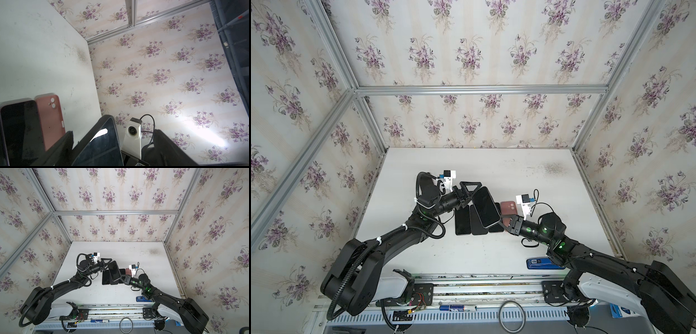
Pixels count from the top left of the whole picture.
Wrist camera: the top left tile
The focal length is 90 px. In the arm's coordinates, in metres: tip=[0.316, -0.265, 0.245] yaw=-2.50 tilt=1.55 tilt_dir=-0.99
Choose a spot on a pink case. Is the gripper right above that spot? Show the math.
Pink case: pixel (49, 119)
Going straight down, the gripper lands at: (101, 137)
Gap right in the picture ≈ 0.072 m, ignoring height (the point only appears left of the landing spot because of the viewpoint)
Gap up in the picture ≈ 0.131 m
Picture right, in the arm's axes = (cos(yaw), sin(yaw)) = (cos(-2.50), sin(-2.50)) = (-0.801, -0.598)
Picture up, in the arm's axes = (-sin(yaw), cos(yaw)) = (0.598, -0.801)
Move = gap right * picture right + gap up * picture up = 0.072 * (-0.801, -0.598) + 0.131 * (0.598, -0.801) = (0.021, -0.148) m
Target = tip + move = (0.316, -0.265) + (0.021, -0.148) = (0.337, -0.413) m
Distance to move = sqrt(0.021^2 + (-0.148)^2) = 0.149 m
Lined up (within 0.02 m)? 0.149 >= 0.02, so no
